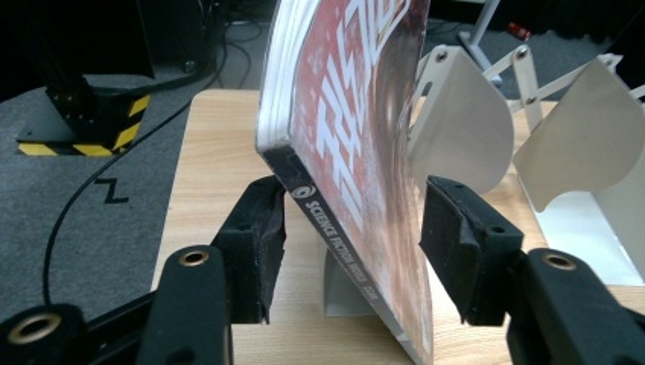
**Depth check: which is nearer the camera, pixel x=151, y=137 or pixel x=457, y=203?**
pixel x=457, y=203

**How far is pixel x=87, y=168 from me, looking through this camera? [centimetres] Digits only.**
107.0

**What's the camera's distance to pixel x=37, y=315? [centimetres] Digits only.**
5.4

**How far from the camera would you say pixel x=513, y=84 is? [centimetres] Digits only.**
171.4

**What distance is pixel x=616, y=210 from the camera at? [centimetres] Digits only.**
35.5

